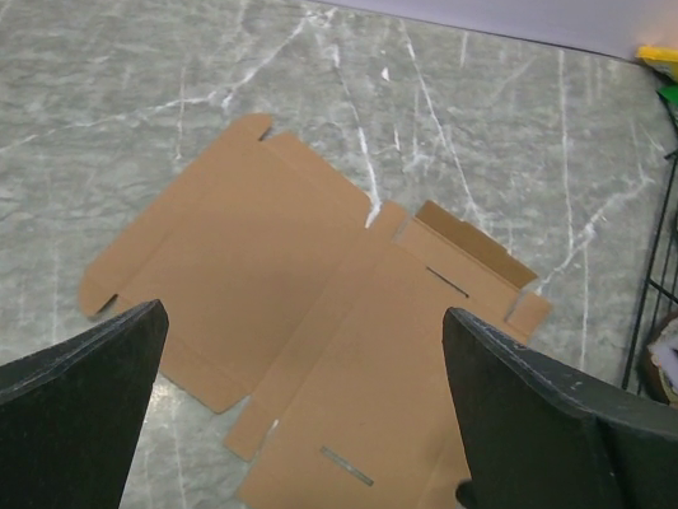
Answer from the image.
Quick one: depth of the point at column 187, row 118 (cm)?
Estimated at 46.7 centimetres.
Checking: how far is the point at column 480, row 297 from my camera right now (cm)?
Roughly 49.8 centimetres from the viewpoint.
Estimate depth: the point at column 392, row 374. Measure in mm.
Estimated at 439 millimetres.
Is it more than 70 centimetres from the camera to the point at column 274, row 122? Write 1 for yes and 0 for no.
0
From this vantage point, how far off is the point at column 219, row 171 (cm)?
That's 45.6 centimetres.
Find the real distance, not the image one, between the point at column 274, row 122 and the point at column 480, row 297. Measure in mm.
Close to 268 millimetres.
